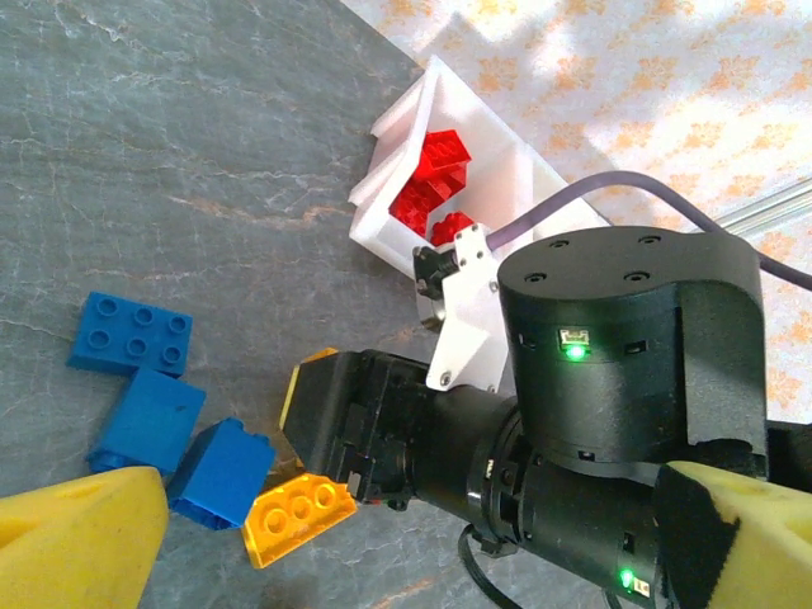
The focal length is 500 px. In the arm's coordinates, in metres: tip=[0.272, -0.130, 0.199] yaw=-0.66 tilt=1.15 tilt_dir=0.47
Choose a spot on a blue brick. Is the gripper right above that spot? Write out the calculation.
Blue brick: pixel (147, 430)
Where the gripper would land: (117, 546)
Gap right in the picture ≈ -0.007 m (measured parallel to the ground, though from here the point appears right of the landing spot)
Gap up in the picture ≈ 0.044 m
Picture right, in the arm's axes = (cos(yaw), sin(yaw)) = (cos(-0.66), sin(-0.66)) = (0.790, -0.613)
Picture up, in the arm's axes = (-sin(yaw), cos(yaw)) = (0.613, 0.790)
Move = gap right × picture right + gap up × picture up = -0.007 × (0.790, -0.613) + 0.044 × (0.613, 0.790) = (0.021, 0.039) m
New position = tip + move = (0.272, -0.130) + (0.021, 0.039) = (0.293, -0.091) m
Length of the move = √(0.021² + 0.039²) = 0.044 m
Lined up (within 0.02 m)? 0.044 ≥ 0.02, so no
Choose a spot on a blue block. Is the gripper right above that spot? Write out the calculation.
Blue block: pixel (218, 481)
Where the gripper would land: (117, 546)
Gap right in the picture ≈ 0.028 m
Gap up in the picture ≈ 0.026 m
Picture right, in the arm's axes = (cos(yaw), sin(yaw)) = (cos(-0.66), sin(-0.66)) = (0.790, -0.613)
Picture up, in the arm's axes = (-sin(yaw), cos(yaw)) = (0.613, 0.790)
Move = gap right × picture right + gap up × picture up = 0.028 × (0.790, -0.613) + 0.026 × (0.613, 0.790) = (0.038, 0.003) m
New position = tip + move = (0.272, -0.130) + (0.038, 0.003) = (0.310, -0.127) m
Length of the move = √(0.038² + 0.003²) = 0.038 m
Lined up (within 0.02 m)? 0.038 ≥ 0.02, so no
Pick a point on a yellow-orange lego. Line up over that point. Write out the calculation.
Yellow-orange lego: pixel (292, 513)
Where the gripper would land: (117, 546)
Gap right in the picture ≈ 0.076 m
Gap up in the picture ≈ 0.019 m
Picture right, in the arm's axes = (cos(yaw), sin(yaw)) = (cos(-0.66), sin(-0.66)) = (0.790, -0.613)
Picture up, in the arm's axes = (-sin(yaw), cos(yaw)) = (0.613, 0.790)
Move = gap right × picture right + gap up × picture up = 0.076 × (0.790, -0.613) + 0.019 × (0.613, 0.790) = (0.072, -0.032) m
New position = tip + move = (0.272, -0.130) + (0.072, -0.032) = (0.344, -0.162) m
Length of the move = √(0.072² + (-0.032)²) = 0.079 m
Lined up already (within 0.02 m)? 0.079 ≥ 0.02, so no
